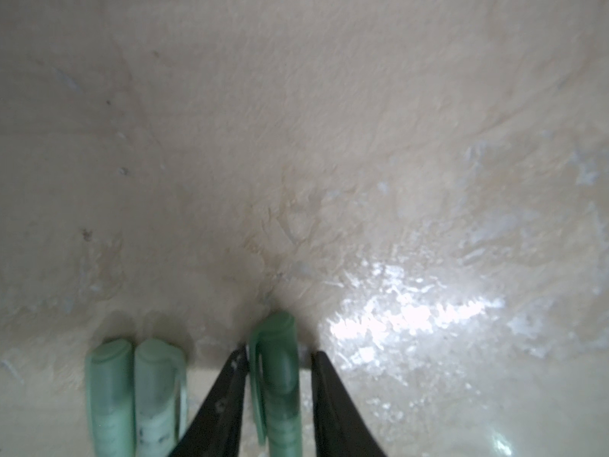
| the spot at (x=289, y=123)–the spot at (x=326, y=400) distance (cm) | 7 |
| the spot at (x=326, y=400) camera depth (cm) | 7 |
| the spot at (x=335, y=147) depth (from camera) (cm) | 8 |
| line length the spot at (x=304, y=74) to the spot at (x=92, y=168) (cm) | 7 |
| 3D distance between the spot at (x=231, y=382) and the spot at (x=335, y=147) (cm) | 7 |
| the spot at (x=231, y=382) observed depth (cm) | 7 |
